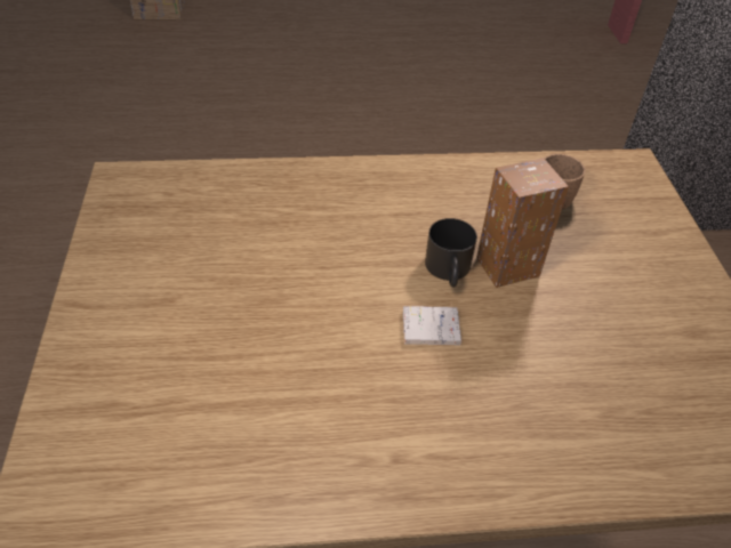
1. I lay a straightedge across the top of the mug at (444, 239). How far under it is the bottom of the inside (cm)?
6.1 cm.
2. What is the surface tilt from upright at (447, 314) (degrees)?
90 degrees.
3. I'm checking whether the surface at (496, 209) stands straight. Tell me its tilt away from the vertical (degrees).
0 degrees.
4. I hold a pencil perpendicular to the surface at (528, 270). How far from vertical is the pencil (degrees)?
90 degrees.
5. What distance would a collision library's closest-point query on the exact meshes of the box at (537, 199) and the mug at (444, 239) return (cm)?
1.2 cm.
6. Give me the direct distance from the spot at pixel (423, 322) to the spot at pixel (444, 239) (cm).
16.9 cm.
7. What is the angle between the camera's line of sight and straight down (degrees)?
44 degrees.
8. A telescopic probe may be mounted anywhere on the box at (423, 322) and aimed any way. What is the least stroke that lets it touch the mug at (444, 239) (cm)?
3.0 cm.
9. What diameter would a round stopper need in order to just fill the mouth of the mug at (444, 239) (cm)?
7.1 cm.
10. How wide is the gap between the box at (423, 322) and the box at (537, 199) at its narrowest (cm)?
8.1 cm.
